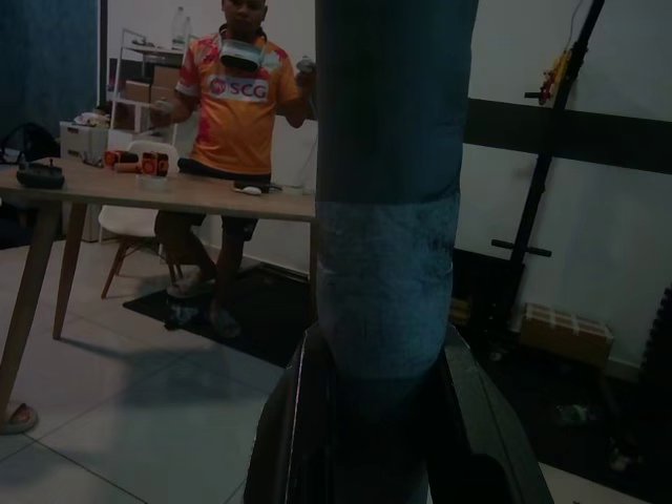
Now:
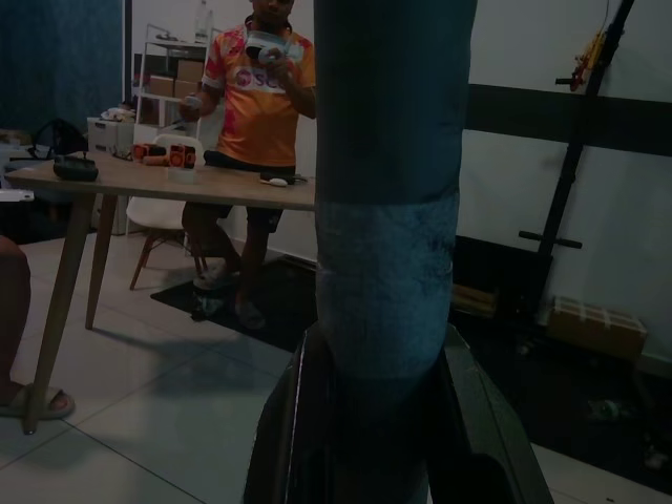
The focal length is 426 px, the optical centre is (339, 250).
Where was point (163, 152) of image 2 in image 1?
[135, 159]
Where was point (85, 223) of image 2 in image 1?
[52, 230]
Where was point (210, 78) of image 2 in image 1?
[184, 85]
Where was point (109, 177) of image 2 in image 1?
[77, 185]
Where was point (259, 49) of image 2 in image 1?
[234, 58]
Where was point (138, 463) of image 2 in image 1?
[104, 478]
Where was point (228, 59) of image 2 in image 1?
[202, 67]
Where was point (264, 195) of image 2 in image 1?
[238, 204]
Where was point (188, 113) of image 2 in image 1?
[159, 119]
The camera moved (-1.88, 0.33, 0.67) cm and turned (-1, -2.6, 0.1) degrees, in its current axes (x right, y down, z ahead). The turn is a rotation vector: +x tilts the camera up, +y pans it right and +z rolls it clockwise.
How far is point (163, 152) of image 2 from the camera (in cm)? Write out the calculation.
In image 1: (135, 159)
Lens distortion: small
Corrected for the turn = (135, 159) rotated by (1, 2.6, -0.1) degrees = (157, 153)
Parallax in x = 157 − 163 = -6 px, too small to triangulate
Depth by eye ≈ 147.7 cm
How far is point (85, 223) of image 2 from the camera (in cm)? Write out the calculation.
In image 1: (52, 230)
Lens distortion: small
Corrected for the turn = (52, 230) rotated by (1, 2.6, -0.1) degrees = (79, 224)
Parallax in x = 79 − 85 = -6 px, too small to triangulate
Depth by eye ≈ 110.7 cm
